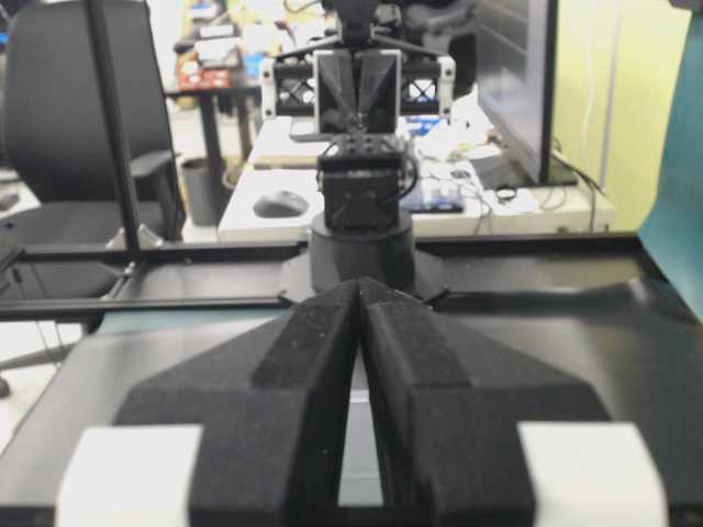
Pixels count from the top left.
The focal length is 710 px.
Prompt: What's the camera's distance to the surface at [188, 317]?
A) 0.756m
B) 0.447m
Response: A) 0.756m

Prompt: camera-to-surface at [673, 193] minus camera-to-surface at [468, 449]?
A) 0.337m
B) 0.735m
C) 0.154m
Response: B) 0.735m

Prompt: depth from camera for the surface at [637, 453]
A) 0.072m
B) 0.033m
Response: A) 0.072m

